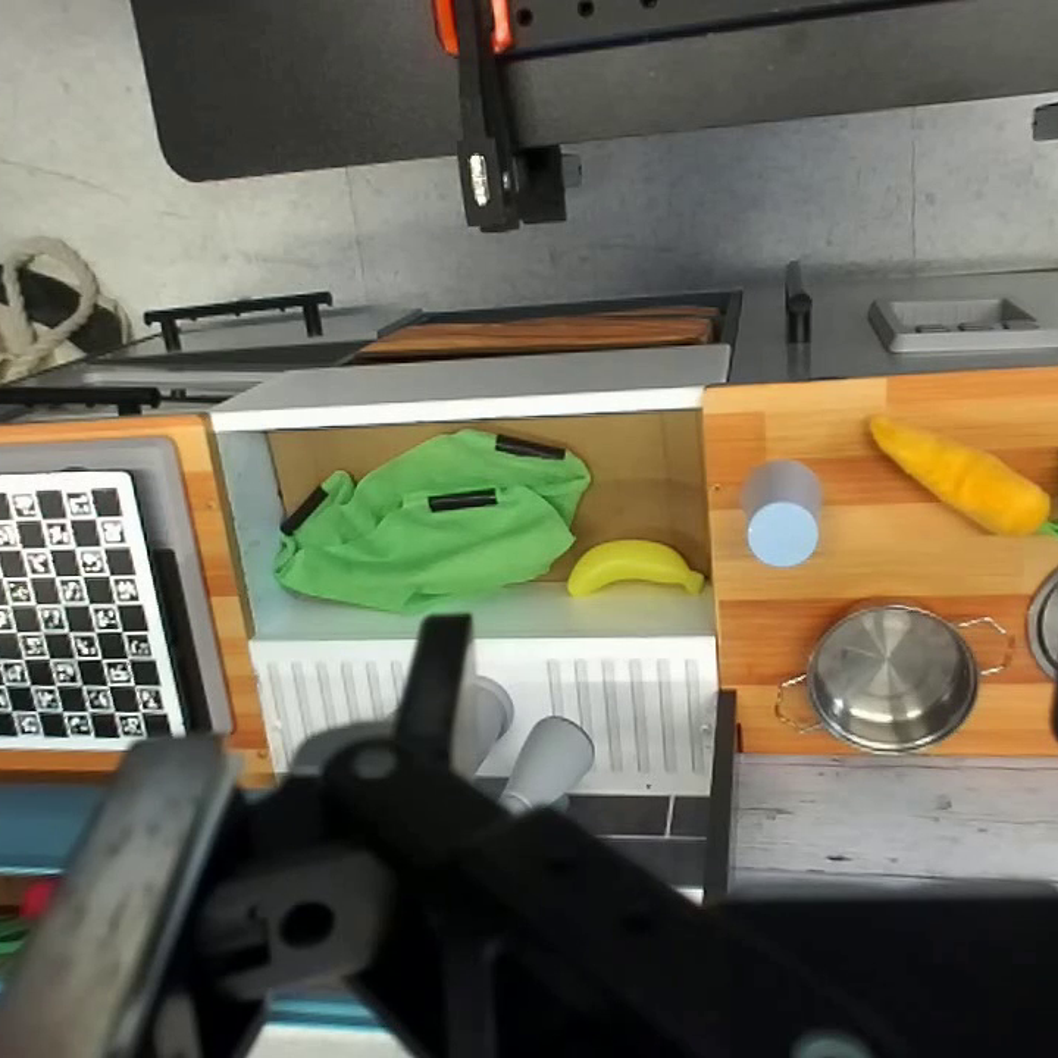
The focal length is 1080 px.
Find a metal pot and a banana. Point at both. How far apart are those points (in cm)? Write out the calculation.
Metal pot: at (891, 675), depth: about 67.9 cm
Banana: at (634, 565), depth: about 78.0 cm
Difference across the image: about 17.1 cm
Depth difference = 78.0 - 67.9 = 10.1 cm
Straight-line distance = sqrt(difference across the image^2 + depth difference^2) = sqrt(17.1^2 + 10.1^2) = 19.9 cm
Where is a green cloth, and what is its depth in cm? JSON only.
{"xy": [443, 522], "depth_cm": 78.2}
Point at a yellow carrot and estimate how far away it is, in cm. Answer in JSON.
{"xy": [963, 479], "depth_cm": 59.4}
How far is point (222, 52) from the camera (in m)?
0.495
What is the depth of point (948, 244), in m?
1.121
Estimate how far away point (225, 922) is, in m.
0.104
